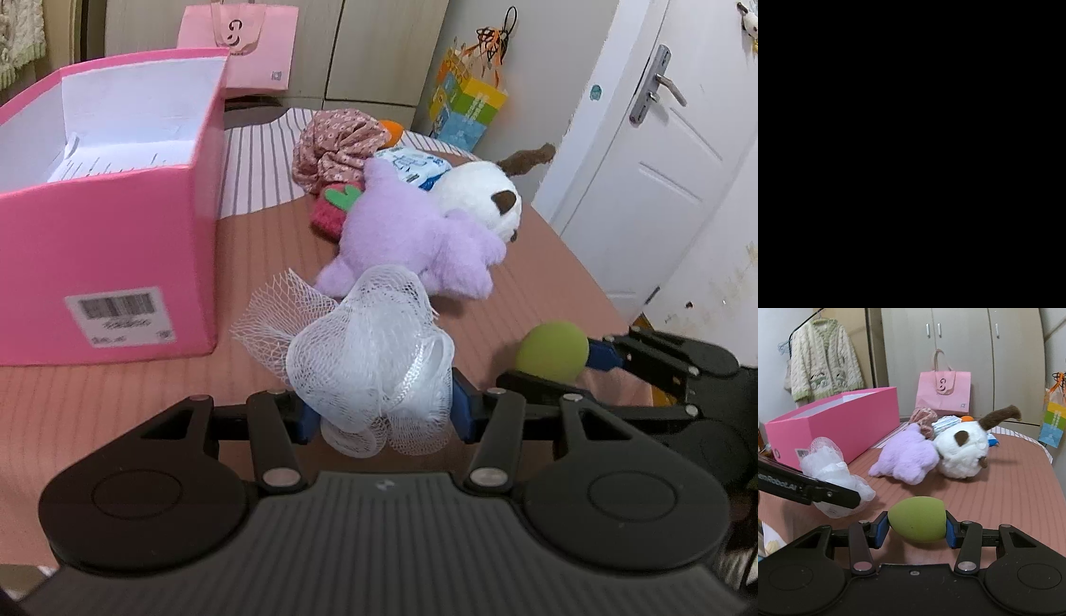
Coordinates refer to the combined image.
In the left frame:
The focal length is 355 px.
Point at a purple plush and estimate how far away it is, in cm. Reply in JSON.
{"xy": [407, 233], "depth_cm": 19.2}
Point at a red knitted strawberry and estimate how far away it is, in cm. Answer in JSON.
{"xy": [332, 209], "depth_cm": 24.0}
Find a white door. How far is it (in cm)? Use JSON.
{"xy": [654, 156], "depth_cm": 67.0}
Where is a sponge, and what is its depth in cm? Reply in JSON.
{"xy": [552, 351], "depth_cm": 17.6}
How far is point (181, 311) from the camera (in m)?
0.14
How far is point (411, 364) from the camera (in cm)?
11.3
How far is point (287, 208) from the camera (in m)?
0.28
